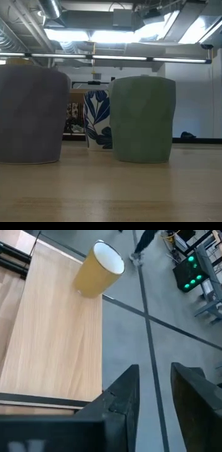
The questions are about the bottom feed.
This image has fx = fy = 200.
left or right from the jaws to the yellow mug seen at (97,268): Left.
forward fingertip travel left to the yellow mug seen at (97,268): 390 millimeters.
